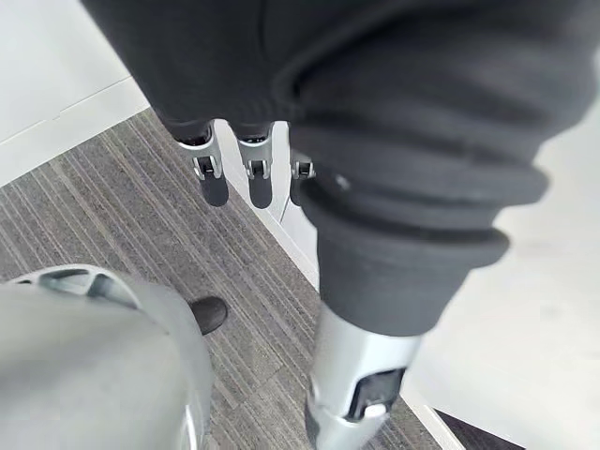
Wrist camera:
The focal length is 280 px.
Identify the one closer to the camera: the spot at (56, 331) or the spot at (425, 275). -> the spot at (425, 275)
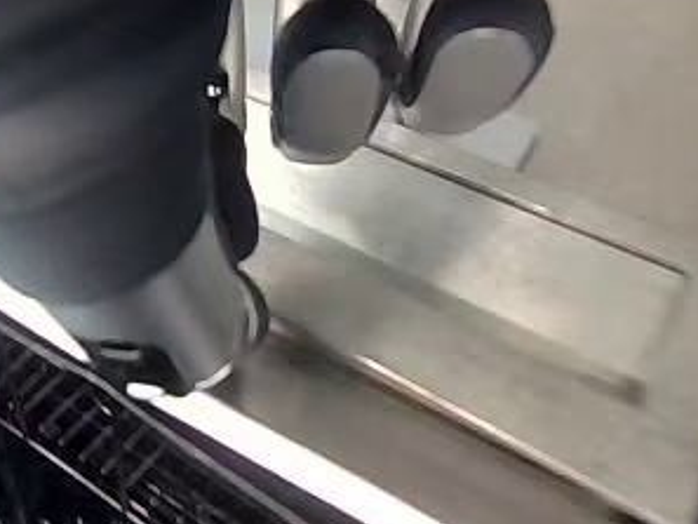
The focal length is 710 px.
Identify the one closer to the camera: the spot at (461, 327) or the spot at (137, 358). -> the spot at (137, 358)
